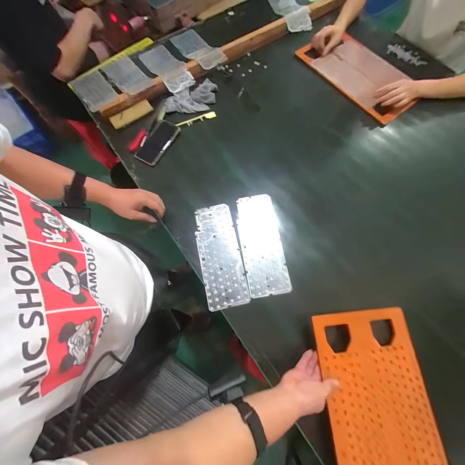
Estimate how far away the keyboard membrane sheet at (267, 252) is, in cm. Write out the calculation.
Edges: (250, 196), (271, 295)
Actual size ≈ 28.5 cm
Size in pixels = √((271 - 250)² + (295 - 196)²) = 101 px
Focal length ≈ 210 px
Depth = focal length · actual size / size in pixels = 210 · 28.5 / 101 = 59.3 cm
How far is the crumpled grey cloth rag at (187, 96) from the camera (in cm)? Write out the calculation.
Edges: (165, 112), (217, 87)
Actual size ≈ 19.8 cm
Size in pixels = √((217 - 165)² + (112 - 87)²) = 58 px
Depth = focal length · actual size / size in pixels = 210 · 19.8 / 58 = 71.7 cm
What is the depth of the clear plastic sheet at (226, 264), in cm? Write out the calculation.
Edges: (209, 206), (230, 307)
Actual size ≈ 28.5 cm
Size in pixels = √((230 - 209)² + (307 - 206)²) = 103 px
Depth = focal length · actual size / size in pixels = 210 · 28.5 / 103 = 58.1 cm
